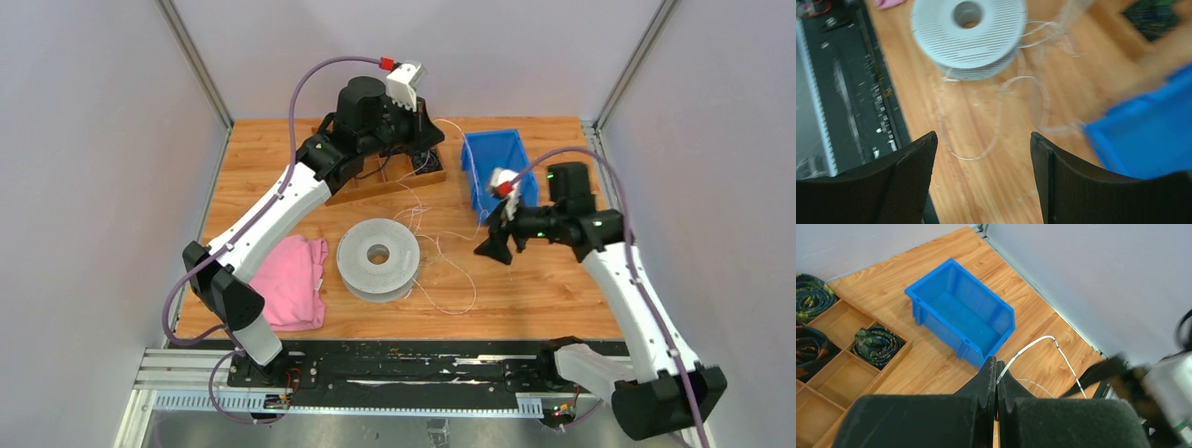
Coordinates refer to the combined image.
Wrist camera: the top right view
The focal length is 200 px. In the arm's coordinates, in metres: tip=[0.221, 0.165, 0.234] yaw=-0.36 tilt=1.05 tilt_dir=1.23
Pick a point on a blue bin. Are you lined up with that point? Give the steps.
Blue bin: pixel (1150, 135)
Where the gripper would land if lowered vertically: (992, 143)
Offset right in the picture ≈ 0.287 m
Offset up in the picture ≈ 0.014 m
Picture right, in the arm's axes = (cos(yaw), sin(yaw)) = (cos(-0.36), sin(-0.36)) = (0.936, -0.352)
Picture up, in the arm's axes = (-sin(yaw), cos(yaw)) = (0.352, 0.936)
Move = offset right * picture right + offset up * picture up = 0.287 * (0.936, -0.352) + 0.014 * (0.352, 0.936) = (0.274, -0.088) m
New position = tip + move = (0.221, 0.165) + (0.274, -0.088) = (0.495, 0.077) m
Length of the move = sqrt(0.274^2 + (-0.088)^2) = 0.288 m
Lined up (within 0.02 m)? 0.288 >= 0.02, so no
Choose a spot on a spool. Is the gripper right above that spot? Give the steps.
Spool: pixel (968, 32)
Where the gripper would land if lowered vertically: (992, 143)
Offset right in the picture ≈ -0.038 m
Offset up in the picture ≈ 0.184 m
Picture right, in the arm's axes = (cos(yaw), sin(yaw)) = (cos(-0.36), sin(-0.36)) = (0.936, -0.352)
Picture up, in the arm's axes = (-sin(yaw), cos(yaw)) = (0.352, 0.936)
Move = offset right * picture right + offset up * picture up = -0.038 * (0.936, -0.352) + 0.184 * (0.352, 0.936) = (0.029, 0.186) m
New position = tip + move = (0.221, 0.165) + (0.029, 0.186) = (0.250, 0.351) m
Length of the move = sqrt(0.029^2 + 0.186^2) = 0.188 m
Lined up (within 0.02 m)? 0.188 >= 0.02, so no
